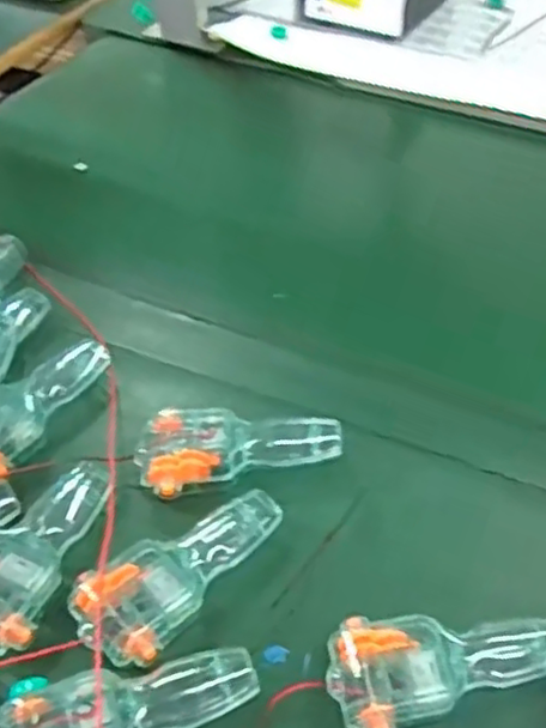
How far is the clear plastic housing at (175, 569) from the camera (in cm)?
44.0
